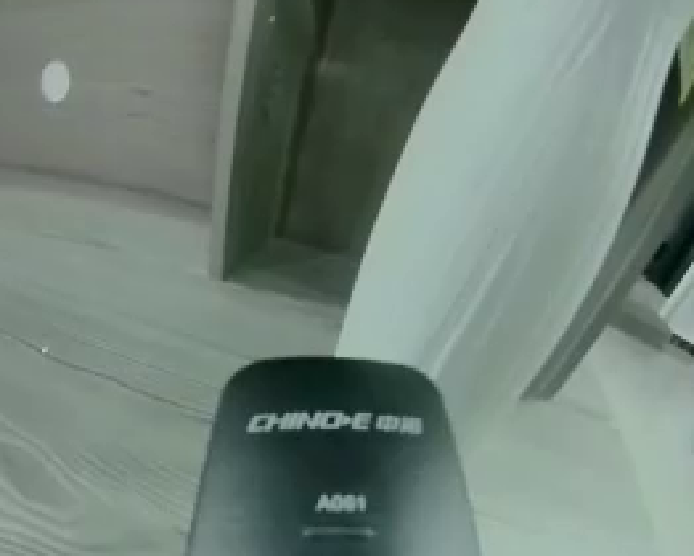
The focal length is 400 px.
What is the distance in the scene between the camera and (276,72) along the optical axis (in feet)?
0.90

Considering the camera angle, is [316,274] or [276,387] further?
[316,274]

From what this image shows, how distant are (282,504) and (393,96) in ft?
1.14

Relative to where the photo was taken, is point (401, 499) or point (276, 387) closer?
point (401, 499)

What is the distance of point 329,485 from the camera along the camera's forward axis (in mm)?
71

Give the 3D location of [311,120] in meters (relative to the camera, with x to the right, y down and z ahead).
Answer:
(-0.031, -0.141, 0.364)

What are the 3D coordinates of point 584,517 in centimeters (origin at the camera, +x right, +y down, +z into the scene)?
(13.4, 12.2, 17.3)

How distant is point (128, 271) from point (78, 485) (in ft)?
0.59

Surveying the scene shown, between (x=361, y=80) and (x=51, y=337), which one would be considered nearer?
(x=51, y=337)

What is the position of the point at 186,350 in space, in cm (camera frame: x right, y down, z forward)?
(-9.1, 3.8, 21.4)

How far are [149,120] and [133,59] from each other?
64 mm

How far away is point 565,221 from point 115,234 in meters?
0.33

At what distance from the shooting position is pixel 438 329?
13.8 centimetres

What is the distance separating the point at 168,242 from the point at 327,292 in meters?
0.14

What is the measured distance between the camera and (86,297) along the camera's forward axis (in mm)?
237

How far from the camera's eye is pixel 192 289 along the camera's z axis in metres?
0.27

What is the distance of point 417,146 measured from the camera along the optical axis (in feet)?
0.46

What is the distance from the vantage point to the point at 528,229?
0.12 m

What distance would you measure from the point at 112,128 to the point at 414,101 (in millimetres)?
307

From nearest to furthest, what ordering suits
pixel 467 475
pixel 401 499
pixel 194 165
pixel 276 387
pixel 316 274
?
pixel 401 499
pixel 276 387
pixel 467 475
pixel 316 274
pixel 194 165

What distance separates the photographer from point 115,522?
11.6 cm

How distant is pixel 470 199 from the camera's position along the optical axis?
0.12 meters

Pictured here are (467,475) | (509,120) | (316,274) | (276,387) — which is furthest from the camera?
(316,274)
